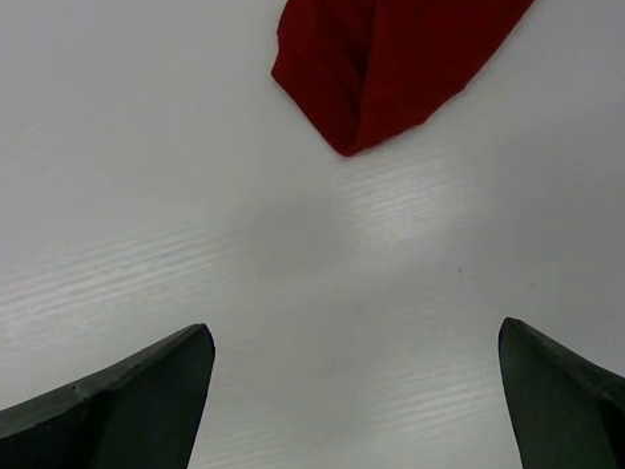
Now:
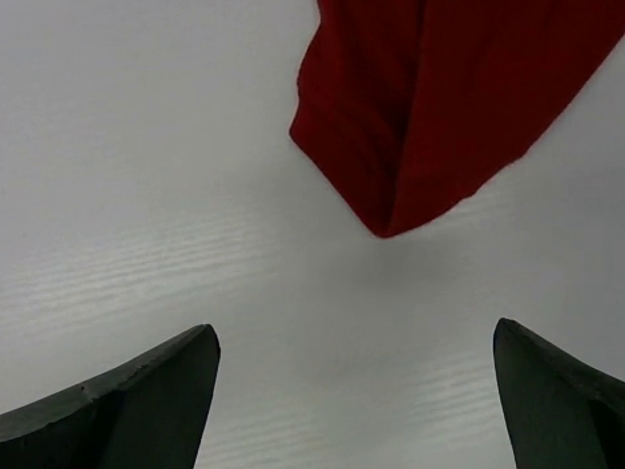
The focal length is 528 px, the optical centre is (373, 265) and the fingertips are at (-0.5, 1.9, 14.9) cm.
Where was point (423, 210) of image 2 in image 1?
[382, 130]
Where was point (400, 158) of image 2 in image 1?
[362, 89]
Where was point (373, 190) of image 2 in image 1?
[340, 118]
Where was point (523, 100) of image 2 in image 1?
[459, 44]
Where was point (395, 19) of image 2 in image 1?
out of view
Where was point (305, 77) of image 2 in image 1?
[284, 27]
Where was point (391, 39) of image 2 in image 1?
out of view
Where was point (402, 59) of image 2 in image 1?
[362, 11]
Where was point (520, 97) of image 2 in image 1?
[457, 42]
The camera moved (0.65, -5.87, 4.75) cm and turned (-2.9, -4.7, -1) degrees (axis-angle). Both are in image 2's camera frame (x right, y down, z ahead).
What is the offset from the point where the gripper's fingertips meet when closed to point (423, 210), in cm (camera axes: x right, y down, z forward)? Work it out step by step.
Match in image 1: (382, 130)
Lens distortion: small
With the camera's turn undone = (382, 130) rotated by (2.9, 4.7, 1) degrees = (429, 101)
Parallax in y = 101 − 210 = -109 px
Pixels from centre = 101 − 265 = -164 px
Depth = (focal length × move down − pixels from centre × move ahead) ÷ parallax = (528 × (-5.87) − (-164) × 4.75) ÷ (-109) = (-3099.36 − (-779)) ÷ (-109) = -2320.36 ÷ (-109) = 21.3 cm
Right of the camera = (x − centre x) × depth ÷ focal length = (423 − 373) × 21.3 ÷ 528 = 2.0 cm
Down from the camera = (y − centre y) × depth ÷ focal length = (210 − 265) × 21.3 ÷ 528 = -2.2 cm
From the fingertips = (right, down, depth) − fingertips = (2.0, -2.2, 21.3) − (-0.5, 1.9, 14.9) = (2.5, -4.1, 6.4) cm
Is that point where the fingertips would close? no
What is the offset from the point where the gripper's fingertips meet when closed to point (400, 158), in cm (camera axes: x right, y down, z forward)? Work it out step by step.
Match in image 1: (362, 89)
Lens distortion: small
With the camera's turn undone = (362, 89) rotated by (2.9, 4.7, 1) degrees = (409, 59)
Parallax in y = 59 − 158 = -99 px
Pixels from centre = 59 − 265 = -206 px
Depth = (focal length × move down − pixels from centre × move ahead) ÷ parallax = (528 × (-5.87) − (-206) × 4.75) ÷ (-99) = (-3099.36 − (-978.5)) ÷ (-99) = -2120.86 ÷ (-99) = 21.4 cm
Right of the camera = (x − centre x) × depth ÷ focal length = (400 − 373) × 21.4 ÷ 528 = 1.1 cm
Down from the camera = (y − centre y) × depth ÷ focal length = (158 − 265) × 21.4 ÷ 528 = -4.3 cm
From the fingertips = (right, down, depth) − fingertips = (1.1, -4.3, 21.4) − (-0.5, 1.9, 14.9) = (1.6, -6.2, 6.5) cm
Is that point where the fingertips would close? no
